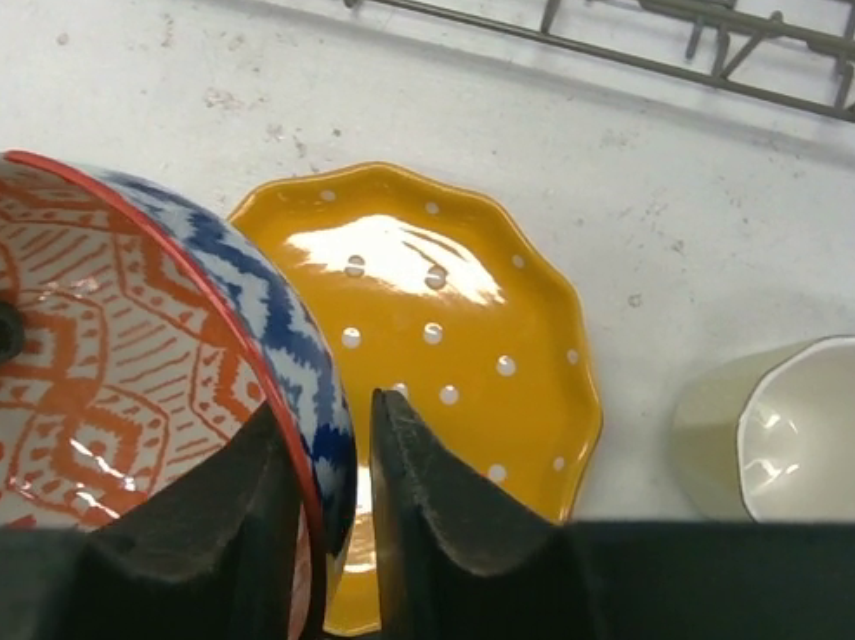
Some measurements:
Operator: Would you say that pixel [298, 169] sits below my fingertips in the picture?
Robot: No.
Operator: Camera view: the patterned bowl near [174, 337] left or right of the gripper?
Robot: Left.
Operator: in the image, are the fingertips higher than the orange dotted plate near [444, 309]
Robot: No.
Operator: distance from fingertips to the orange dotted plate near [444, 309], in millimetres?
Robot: The gap is 186 millimeters.
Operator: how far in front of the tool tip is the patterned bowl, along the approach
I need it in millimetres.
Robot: Still 21 millimeters.
